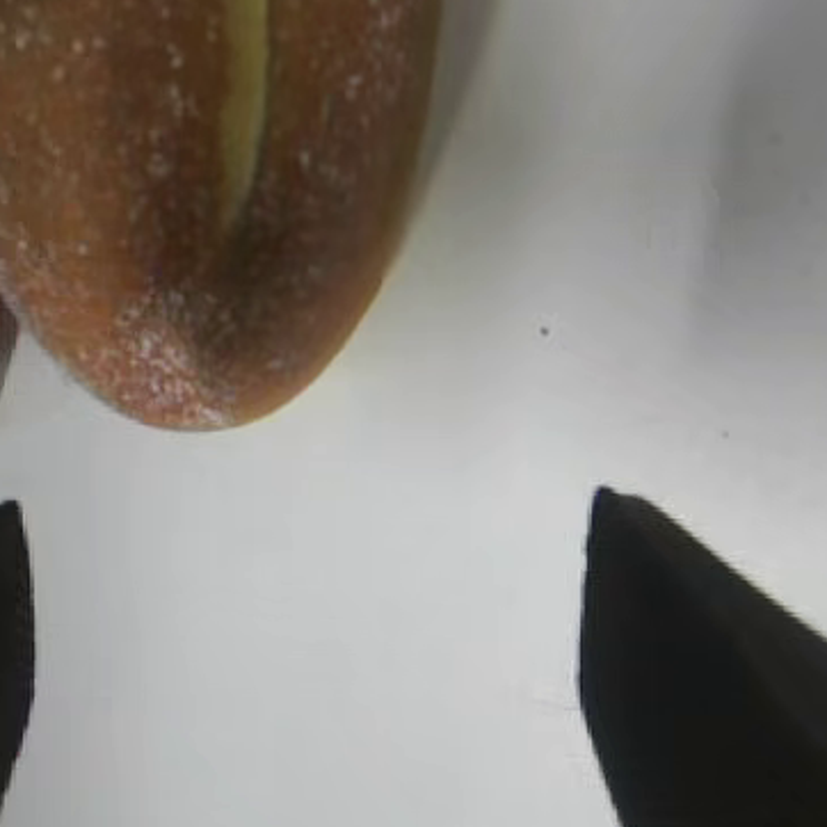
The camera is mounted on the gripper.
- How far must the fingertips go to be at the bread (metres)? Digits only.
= 0.055
